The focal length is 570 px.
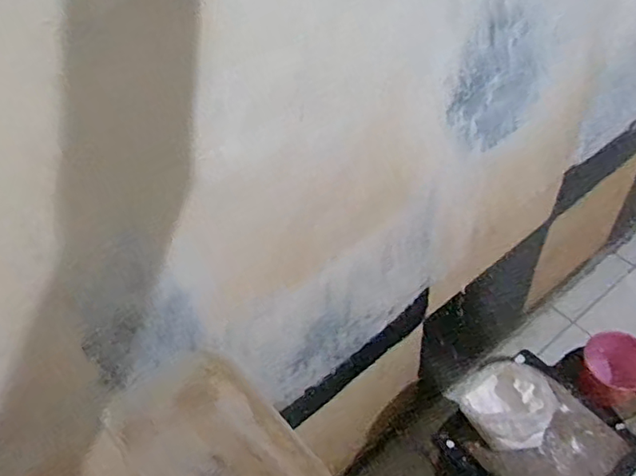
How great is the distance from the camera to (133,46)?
0.417 m

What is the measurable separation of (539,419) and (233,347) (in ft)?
2.058

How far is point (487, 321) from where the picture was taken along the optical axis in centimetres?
155.3

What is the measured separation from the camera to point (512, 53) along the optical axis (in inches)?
29.84

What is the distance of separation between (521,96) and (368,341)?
18.75 inches

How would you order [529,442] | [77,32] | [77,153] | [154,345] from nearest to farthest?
[77,32] → [77,153] → [154,345] → [529,442]

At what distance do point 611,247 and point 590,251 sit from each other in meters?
0.058

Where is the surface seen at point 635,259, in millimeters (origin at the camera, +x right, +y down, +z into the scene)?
(920, 61, 1661)

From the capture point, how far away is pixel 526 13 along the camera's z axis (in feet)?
2.321

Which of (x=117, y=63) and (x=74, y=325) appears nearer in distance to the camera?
(x=117, y=63)

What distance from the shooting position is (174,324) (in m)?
0.635

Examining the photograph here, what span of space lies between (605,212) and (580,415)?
71.8 centimetres

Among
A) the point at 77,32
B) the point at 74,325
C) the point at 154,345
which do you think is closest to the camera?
the point at 77,32

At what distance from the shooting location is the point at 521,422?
1043mm

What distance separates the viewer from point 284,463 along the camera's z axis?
47.7 cm

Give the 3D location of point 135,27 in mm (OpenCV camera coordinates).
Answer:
(-130, -150, 409)

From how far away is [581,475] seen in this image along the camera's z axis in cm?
104.6

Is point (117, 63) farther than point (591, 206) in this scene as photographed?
No

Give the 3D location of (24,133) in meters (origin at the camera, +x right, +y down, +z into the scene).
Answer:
(-0.213, -0.076, 0.416)

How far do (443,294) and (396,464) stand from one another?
20.96 inches

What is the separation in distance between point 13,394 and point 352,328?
532 mm

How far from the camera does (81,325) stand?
548 mm

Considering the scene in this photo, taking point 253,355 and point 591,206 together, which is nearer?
point 253,355
